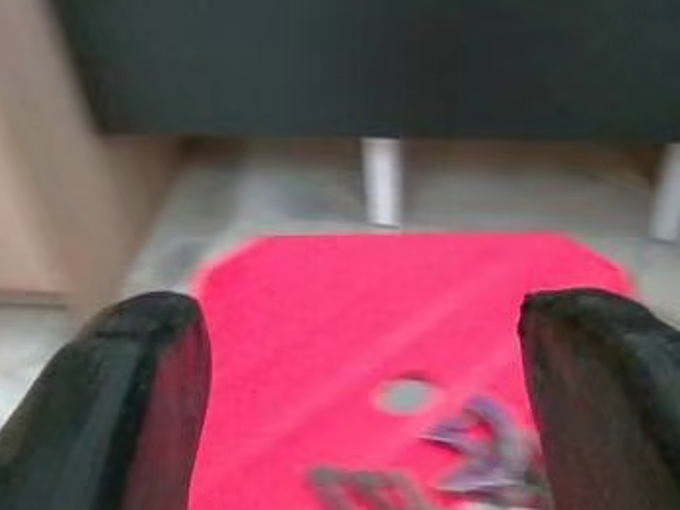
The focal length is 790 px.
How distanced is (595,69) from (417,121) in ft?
0.67

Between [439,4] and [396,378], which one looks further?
[439,4]

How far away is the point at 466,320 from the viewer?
42.8 cm

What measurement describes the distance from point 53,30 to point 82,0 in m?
0.06

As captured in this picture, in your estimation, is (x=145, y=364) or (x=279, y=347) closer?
(x=145, y=364)

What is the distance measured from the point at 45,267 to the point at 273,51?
0.38m

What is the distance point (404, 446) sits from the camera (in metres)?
0.36

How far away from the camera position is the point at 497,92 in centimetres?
91.1

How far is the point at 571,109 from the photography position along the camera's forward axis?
913 mm

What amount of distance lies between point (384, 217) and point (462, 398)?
79.6cm

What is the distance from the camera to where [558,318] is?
0.09 meters

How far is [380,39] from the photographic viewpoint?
2.911 feet

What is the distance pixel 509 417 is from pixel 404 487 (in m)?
0.06

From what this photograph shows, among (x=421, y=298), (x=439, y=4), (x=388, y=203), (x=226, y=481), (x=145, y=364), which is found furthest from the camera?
(x=388, y=203)

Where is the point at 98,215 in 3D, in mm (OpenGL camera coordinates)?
(-317, 50, -1038)

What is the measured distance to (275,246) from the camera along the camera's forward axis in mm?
491

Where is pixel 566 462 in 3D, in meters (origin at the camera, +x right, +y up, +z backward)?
(0.025, -0.023, -0.087)

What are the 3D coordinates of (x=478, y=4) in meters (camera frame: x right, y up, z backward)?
(0.145, 0.261, -0.853)

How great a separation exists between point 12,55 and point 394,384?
652 mm

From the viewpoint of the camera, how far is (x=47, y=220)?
0.92 meters

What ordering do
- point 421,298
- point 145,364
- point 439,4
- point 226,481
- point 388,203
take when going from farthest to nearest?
point 388,203, point 439,4, point 421,298, point 226,481, point 145,364

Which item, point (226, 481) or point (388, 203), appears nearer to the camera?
point (226, 481)

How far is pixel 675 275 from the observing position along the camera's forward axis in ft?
3.48
